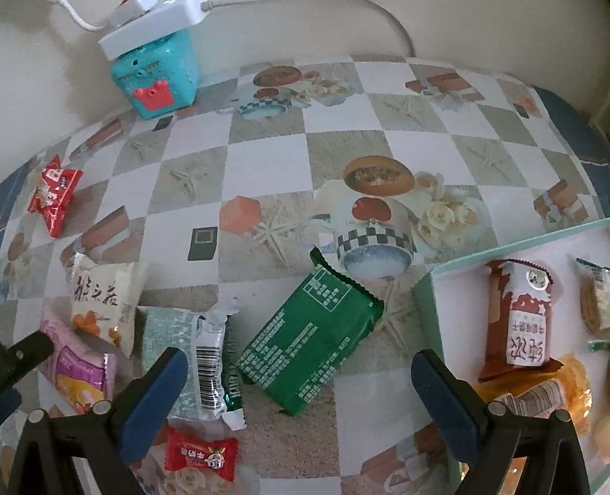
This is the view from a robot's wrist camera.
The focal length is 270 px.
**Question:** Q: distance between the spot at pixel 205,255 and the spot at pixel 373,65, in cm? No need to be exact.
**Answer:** They're about 28 cm apart.

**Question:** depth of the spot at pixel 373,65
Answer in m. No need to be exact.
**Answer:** 0.26 m or so.

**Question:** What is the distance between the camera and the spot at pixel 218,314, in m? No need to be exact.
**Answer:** 0.14 m, roughly.

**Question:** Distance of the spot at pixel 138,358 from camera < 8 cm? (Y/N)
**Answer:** N

